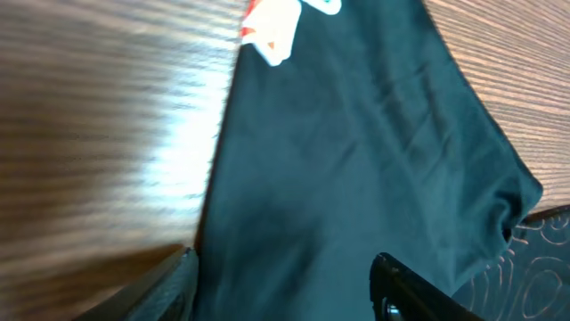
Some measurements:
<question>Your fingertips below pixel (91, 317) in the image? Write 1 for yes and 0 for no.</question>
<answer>0</answer>
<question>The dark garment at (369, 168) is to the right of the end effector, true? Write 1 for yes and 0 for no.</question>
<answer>1</answer>
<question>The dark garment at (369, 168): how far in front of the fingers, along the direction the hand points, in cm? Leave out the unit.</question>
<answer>4.7</answer>
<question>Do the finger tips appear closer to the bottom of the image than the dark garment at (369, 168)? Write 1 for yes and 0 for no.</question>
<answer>1</answer>
